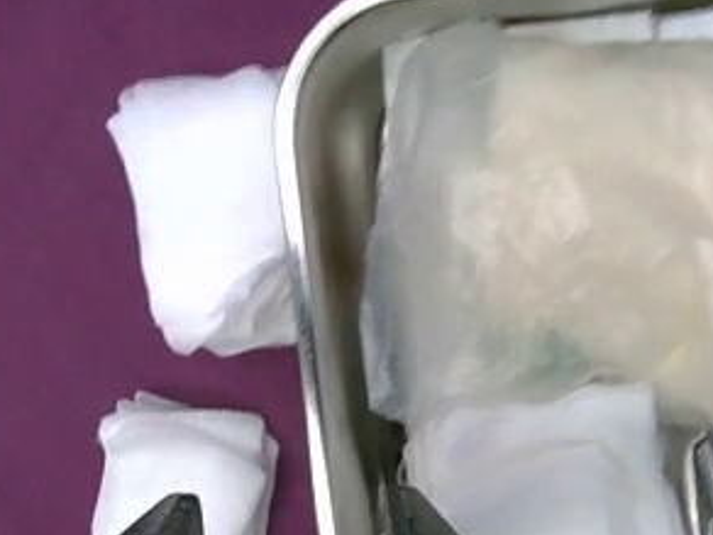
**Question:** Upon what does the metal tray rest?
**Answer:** A purple surface

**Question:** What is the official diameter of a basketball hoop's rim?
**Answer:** The rim of a regulation basketball hoop has an inner diameter of 18 inches, or approximately 45.7 centimetres.

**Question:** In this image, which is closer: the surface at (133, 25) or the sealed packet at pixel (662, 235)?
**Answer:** The sealed packet at pixel (662, 235)

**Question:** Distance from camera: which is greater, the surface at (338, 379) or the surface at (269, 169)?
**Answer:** The surface at (269, 169)

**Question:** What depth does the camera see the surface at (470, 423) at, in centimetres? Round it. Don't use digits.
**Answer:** Twenty-one centimetres

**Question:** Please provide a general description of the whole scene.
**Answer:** A metal tray rests on a purple surface and holds a translucent plastic packet with beige contents, along with white folded material. Two white folded pieces of material lie on the surface to the left of the tray. Dark tips, probably belonging to the gripper, are visible at the bottom edge.

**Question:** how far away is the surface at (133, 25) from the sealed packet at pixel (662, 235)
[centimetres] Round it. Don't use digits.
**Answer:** Seventeen centimetres

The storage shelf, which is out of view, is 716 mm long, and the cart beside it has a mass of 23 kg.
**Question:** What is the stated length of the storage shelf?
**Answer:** 716 mm

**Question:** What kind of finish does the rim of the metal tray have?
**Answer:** The rim has a smooth, reflective finish.

